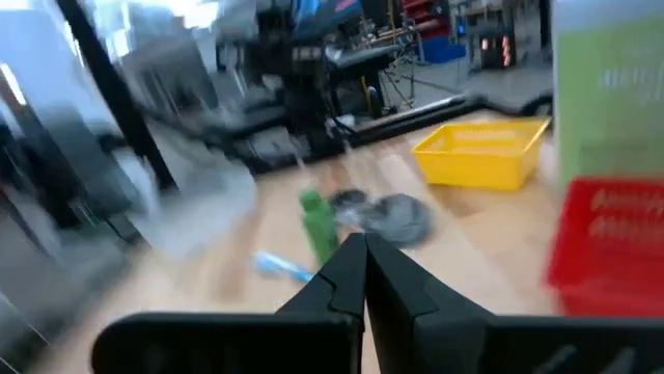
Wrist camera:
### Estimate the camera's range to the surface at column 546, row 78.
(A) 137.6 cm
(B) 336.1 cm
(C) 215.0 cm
(B) 336.1 cm

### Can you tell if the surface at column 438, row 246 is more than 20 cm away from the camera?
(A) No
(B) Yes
(B) Yes

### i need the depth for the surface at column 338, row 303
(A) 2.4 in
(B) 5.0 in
(A) 2.4 in

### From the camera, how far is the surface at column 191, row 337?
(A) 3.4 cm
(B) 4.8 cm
(A) 3.4 cm

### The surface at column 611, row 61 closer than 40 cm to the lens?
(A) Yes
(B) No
(A) Yes

